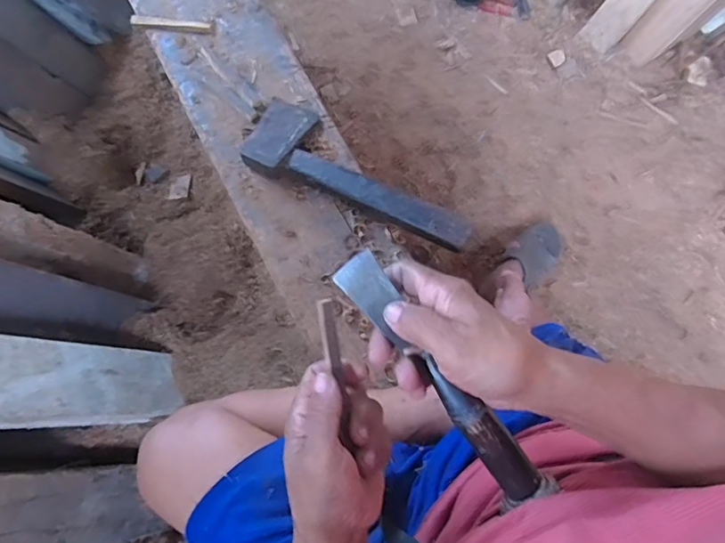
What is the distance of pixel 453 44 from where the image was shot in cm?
141.2

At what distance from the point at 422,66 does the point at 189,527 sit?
4.107ft

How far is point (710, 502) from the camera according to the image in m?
0.309

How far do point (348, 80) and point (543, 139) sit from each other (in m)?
0.537

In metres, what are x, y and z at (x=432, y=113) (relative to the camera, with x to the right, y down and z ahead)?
(0.187, -0.422, 1.393)

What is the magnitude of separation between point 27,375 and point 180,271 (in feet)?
1.437

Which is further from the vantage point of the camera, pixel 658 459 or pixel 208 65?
pixel 208 65

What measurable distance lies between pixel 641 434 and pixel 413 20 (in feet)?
4.386

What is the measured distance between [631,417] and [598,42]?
1276mm

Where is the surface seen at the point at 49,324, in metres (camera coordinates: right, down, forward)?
(-0.524, 0.089, 0.874)

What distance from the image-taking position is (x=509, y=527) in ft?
1.248

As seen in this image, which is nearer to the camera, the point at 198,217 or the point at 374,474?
the point at 374,474

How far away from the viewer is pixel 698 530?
0.967 ft

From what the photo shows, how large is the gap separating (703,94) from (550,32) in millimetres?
433

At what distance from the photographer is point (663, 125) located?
135.0 centimetres

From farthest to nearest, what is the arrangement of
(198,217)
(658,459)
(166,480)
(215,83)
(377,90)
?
(377,90)
(198,217)
(215,83)
(166,480)
(658,459)

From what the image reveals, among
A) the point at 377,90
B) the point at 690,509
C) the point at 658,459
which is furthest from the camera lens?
the point at 377,90

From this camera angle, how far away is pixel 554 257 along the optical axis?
128.1cm

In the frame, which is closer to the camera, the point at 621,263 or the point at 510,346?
the point at 510,346

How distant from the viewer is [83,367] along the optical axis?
0.846m

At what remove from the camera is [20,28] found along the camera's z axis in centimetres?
115.8

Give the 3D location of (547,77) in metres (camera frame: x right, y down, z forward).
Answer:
(0.480, -0.504, 1.357)

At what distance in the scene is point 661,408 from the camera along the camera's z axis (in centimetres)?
34.4
